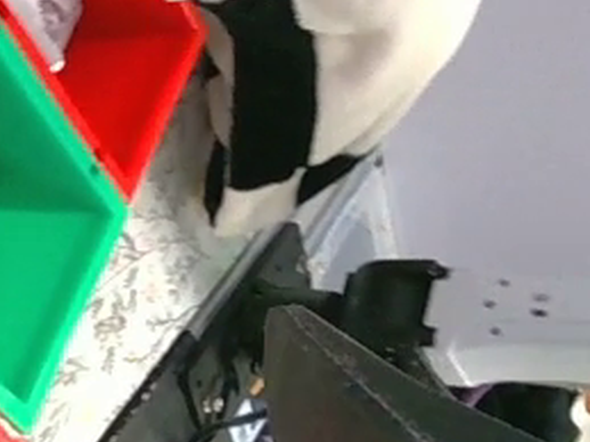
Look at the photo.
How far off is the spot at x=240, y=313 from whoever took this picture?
About 716 mm.

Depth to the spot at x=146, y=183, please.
About 621 mm.

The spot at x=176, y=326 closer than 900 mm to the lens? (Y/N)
Y.

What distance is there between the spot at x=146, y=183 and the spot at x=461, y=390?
About 250 mm.

